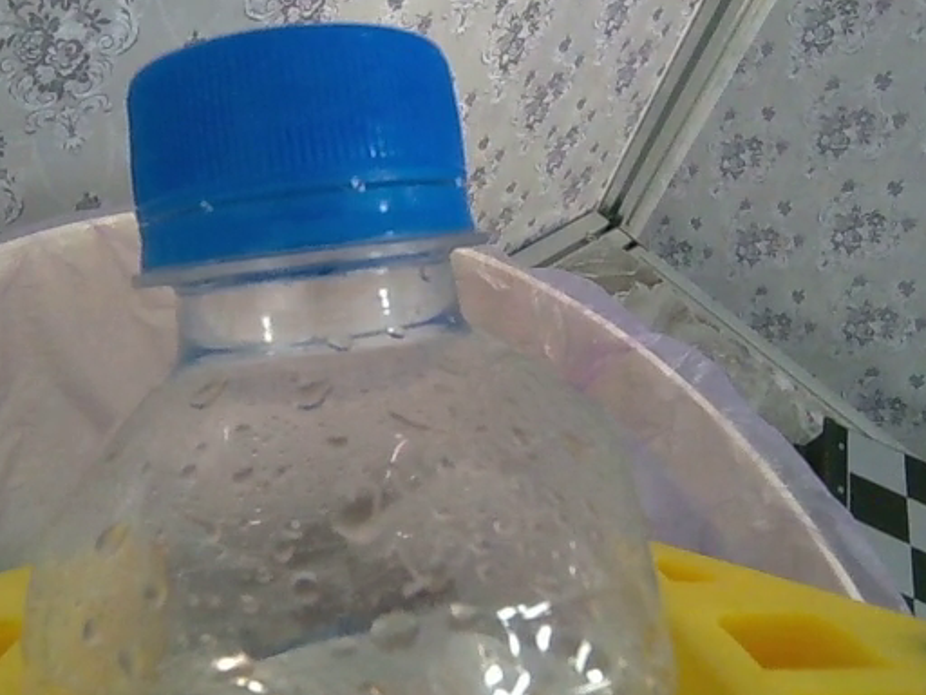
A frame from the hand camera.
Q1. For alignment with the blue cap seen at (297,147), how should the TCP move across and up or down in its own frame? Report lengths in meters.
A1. About 0.007 metres left and 0.057 metres up.

